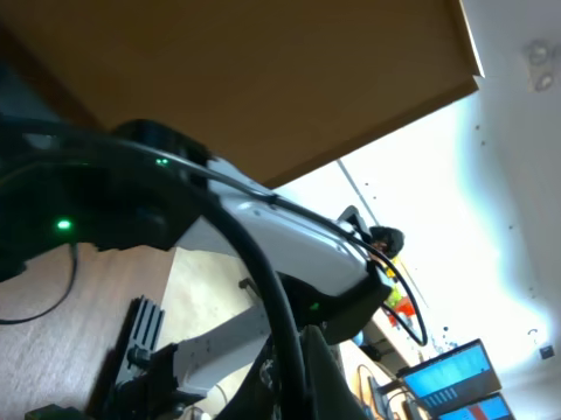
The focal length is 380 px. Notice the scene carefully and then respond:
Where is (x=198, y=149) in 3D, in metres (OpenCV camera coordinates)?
(-0.062, -0.045, 0.291)

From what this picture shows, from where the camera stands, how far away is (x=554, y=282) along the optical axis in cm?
344.9

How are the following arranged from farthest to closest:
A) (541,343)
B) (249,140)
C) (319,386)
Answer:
(541,343) → (249,140) → (319,386)

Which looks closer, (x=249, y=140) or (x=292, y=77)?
(x=292, y=77)

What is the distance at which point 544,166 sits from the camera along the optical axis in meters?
2.807

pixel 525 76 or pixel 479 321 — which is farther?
pixel 479 321

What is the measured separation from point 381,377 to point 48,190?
6.466ft

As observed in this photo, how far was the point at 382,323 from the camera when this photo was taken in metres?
3.309

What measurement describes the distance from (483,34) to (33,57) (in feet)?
8.178

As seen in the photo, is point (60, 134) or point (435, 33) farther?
point (435, 33)

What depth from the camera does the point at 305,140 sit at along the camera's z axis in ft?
2.949

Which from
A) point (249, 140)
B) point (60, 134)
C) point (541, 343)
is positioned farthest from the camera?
point (541, 343)

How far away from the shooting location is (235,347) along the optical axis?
1.516 ft

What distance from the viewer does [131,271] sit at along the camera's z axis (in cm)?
76.1

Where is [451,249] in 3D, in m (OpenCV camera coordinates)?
(1.538, 0.352, 3.313)

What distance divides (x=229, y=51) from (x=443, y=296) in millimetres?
3529

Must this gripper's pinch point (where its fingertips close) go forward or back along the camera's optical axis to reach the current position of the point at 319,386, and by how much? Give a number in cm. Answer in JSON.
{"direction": "back", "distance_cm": 3.1}

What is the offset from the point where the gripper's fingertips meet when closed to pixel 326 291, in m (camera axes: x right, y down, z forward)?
(0.041, 0.046, 0.276)

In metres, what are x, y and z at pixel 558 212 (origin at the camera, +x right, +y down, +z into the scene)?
(2.329, 0.024, 3.023)

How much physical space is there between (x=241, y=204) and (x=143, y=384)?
1.332ft

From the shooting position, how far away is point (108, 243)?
0.258 meters

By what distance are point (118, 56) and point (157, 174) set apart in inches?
27.19

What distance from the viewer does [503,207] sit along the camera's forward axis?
3044mm

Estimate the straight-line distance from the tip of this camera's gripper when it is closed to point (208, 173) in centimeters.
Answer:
19.8

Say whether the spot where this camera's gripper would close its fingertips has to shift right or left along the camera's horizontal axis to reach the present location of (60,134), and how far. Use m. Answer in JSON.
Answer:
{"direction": "left", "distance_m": 0.134}

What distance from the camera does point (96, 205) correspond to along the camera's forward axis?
0.248m

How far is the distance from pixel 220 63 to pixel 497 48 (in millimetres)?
2314
